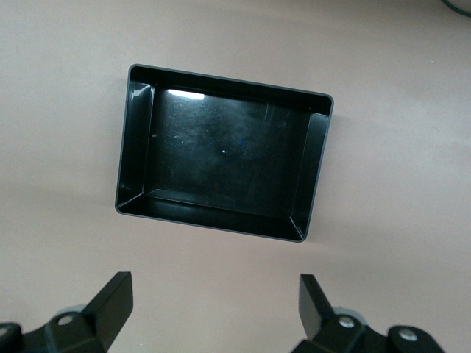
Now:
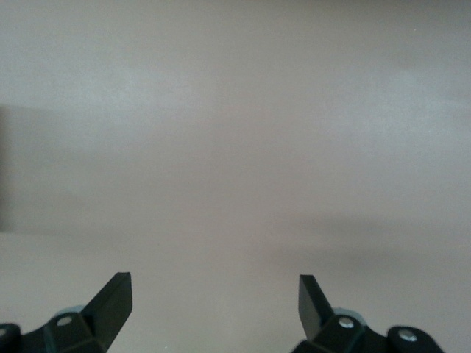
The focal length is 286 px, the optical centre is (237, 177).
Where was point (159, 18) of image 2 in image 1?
[173, 18]
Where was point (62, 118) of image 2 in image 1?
[66, 107]
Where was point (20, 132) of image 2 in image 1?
[24, 115]
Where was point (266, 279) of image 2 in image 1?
[249, 291]
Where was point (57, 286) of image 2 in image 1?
[43, 270]
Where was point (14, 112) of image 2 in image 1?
[19, 94]
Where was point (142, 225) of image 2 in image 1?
[132, 222]
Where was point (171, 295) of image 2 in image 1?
[153, 294]
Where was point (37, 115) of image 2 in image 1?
[41, 100]
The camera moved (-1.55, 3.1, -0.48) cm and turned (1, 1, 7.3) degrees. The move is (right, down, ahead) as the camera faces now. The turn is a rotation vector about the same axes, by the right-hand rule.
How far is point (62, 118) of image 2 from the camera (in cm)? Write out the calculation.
Same point in image 1: (66, 107)
Lens distortion: small
Without the rotation = (66, 107) rotated by (-1, -1, -7.3) degrees = (52, 134)
Disparity in y = 134 - 118 = 16 px
Pixels from centre = 134 - 177 = -43 px
Depth = (focal length * move down - pixels from centre * move ahead) / disparity = (286 * 3.1 - (-43) * (-0.48)) / 16 = (886.6 - 20.64) / 16 = 865.96 / 16 = 54.1 cm
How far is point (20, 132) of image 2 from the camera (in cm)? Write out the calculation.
Same point in image 1: (24, 115)
Lens distortion: small
Without the rotation = (24, 115) rotated by (-1, -1, -7.3) degrees = (11, 148)
Disparity in y = 148 - 132 = 16 px
Pixels from centre = 148 - 177 = -29 px
Depth = (focal length * move down - pixels from centre * move ahead) / disparity = (286 * 3.1 - (-29) * (-0.48)) / 16 = (886.6 - 13.92) / 16 = 872.68 / 16 = 54.5 cm
